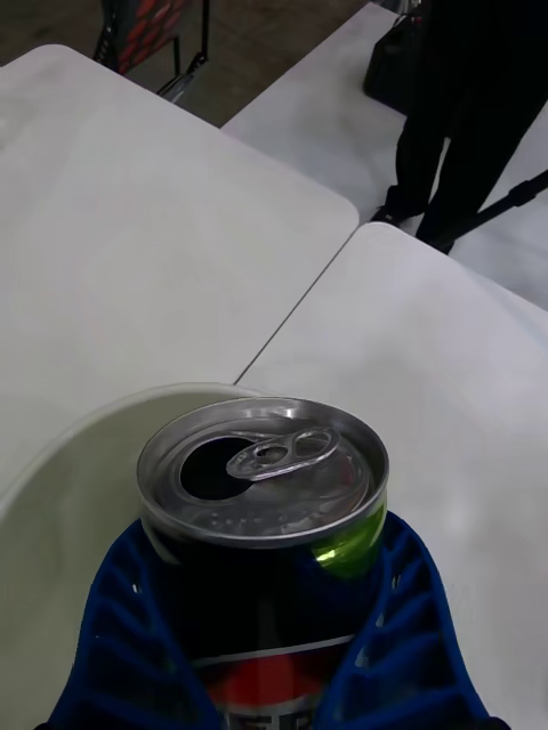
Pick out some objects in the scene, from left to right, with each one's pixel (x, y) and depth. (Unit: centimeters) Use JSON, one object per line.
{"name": "red and black chair", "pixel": [134, 31], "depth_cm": 87.8}
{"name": "black bag", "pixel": [388, 80], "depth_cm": 194.6}
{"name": "black tripod", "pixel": [522, 194], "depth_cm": 112.8}

